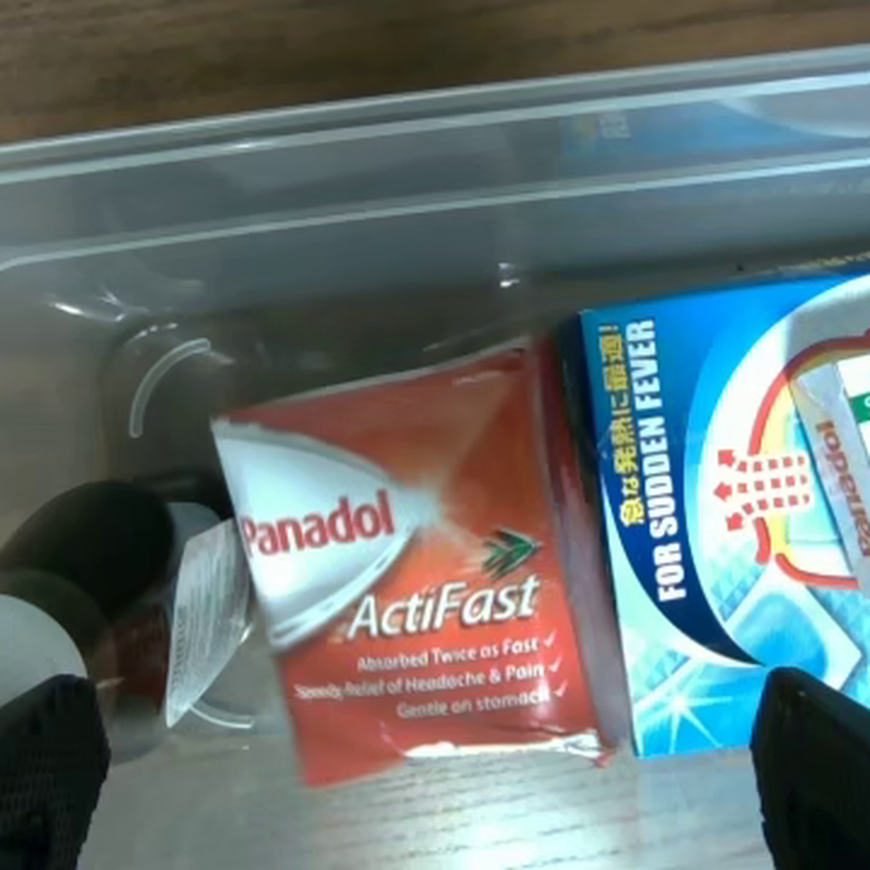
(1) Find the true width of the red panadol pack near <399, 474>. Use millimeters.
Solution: ~75 mm.
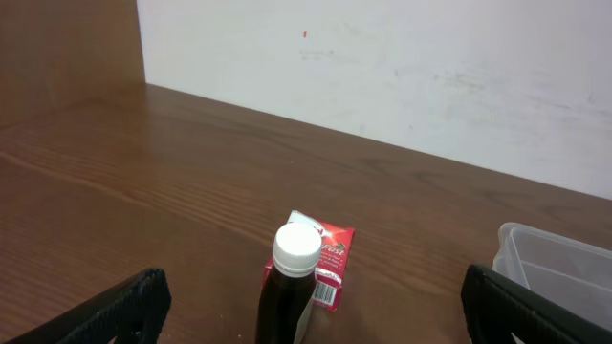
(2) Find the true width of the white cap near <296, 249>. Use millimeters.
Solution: ~28 mm.
